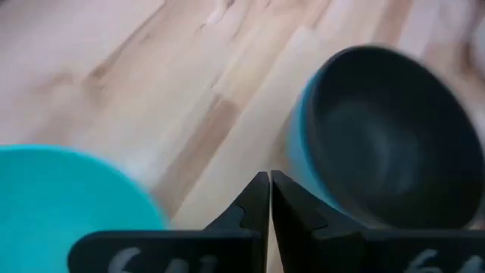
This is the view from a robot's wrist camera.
To line the gripper up with the teal bowl @ x=70, y=197, it needs to move 11.5cm to the left.
To line up on the teal bowl @ x=70, y=197, the camera view shows the gripper should go down.
With respect to the gripper tips, the lateral displacement of the black bowl @ x=396, y=155 is 13.4cm to the right.
